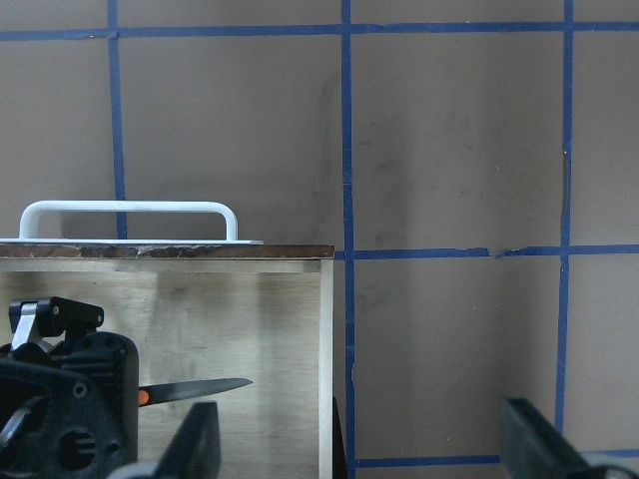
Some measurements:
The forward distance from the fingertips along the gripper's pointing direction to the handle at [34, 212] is 20.6 centimetres.
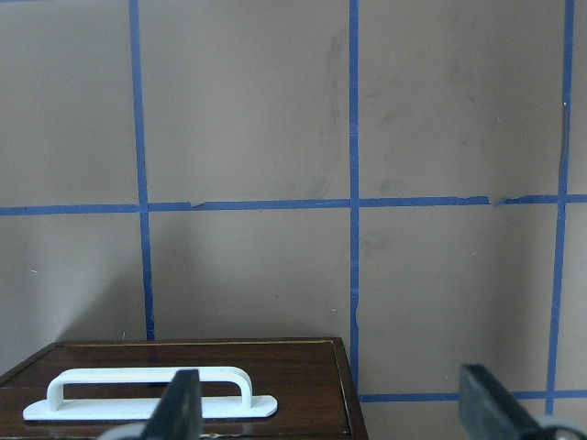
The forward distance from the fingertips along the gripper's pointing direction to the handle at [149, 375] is 17.6 centimetres.
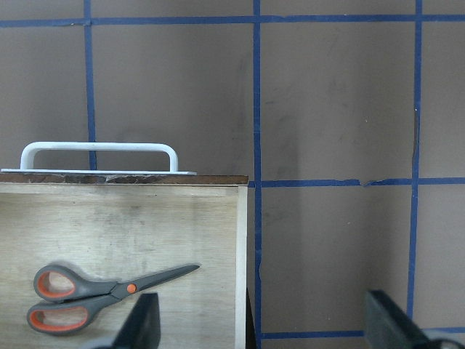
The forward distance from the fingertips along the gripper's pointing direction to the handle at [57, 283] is 22.5 centimetres.
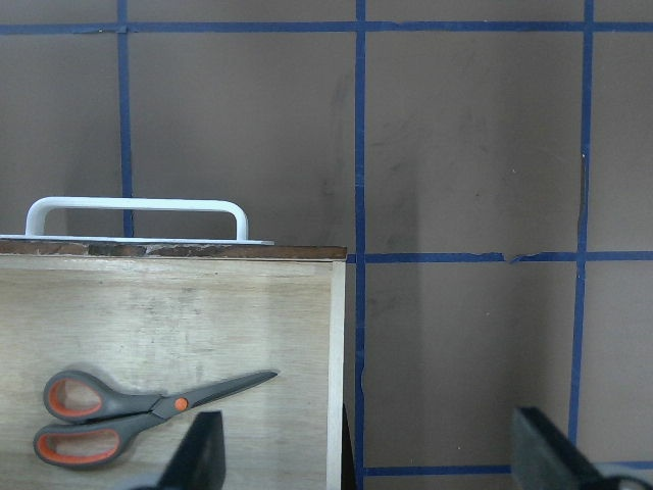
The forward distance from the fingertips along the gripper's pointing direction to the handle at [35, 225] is 20.6 centimetres.
